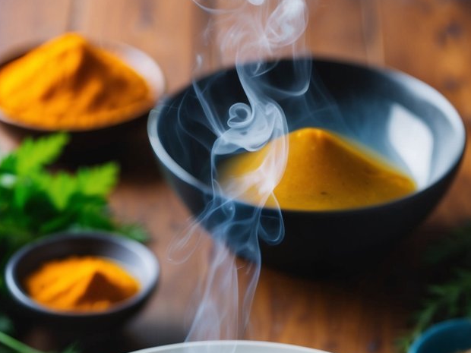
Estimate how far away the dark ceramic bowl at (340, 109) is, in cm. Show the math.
Opposite edges: (148, 139), (467, 139)
Physical size ~ 19.2 cm
Size in pixels = 467 - 148 = 319 px
Focal length ~ 1830 px
Depth = focal length * physical size / size in pixels = 1830 * 19.2 / 319 = 110.1 cm
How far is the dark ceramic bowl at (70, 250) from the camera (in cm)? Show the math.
Opposite edges: (4, 281), (159, 281)
Physical size ~ 9.0 cm
Size in pixels = 159 - 4 = 155 px
Depth = focal length * physical size / size in pixels = 1830 * 9.0 / 155 = 106.3 cm
